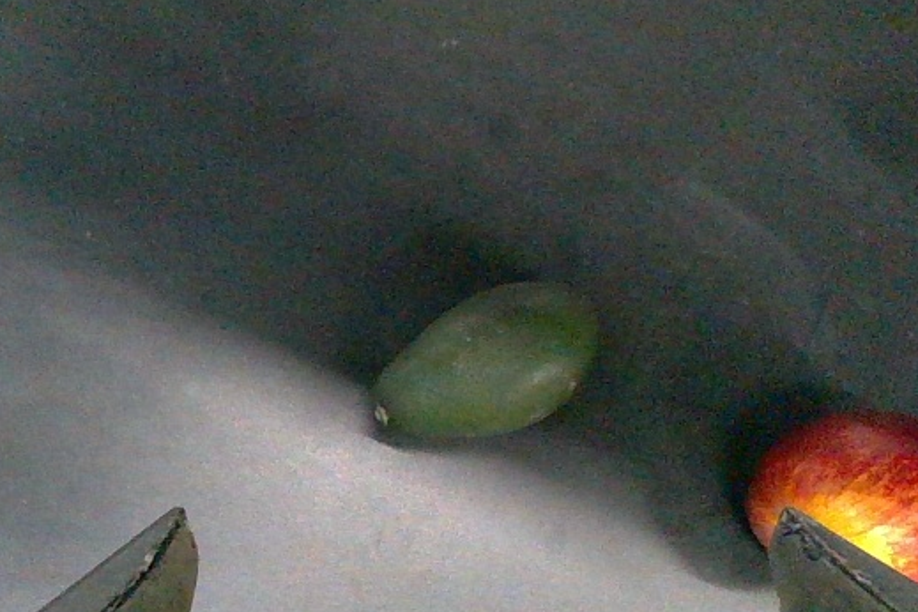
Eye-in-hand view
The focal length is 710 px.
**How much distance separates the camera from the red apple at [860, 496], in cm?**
26.5

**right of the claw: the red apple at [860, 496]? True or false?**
true

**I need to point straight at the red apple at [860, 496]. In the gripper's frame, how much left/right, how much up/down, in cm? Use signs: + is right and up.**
(16.2, -10.5)

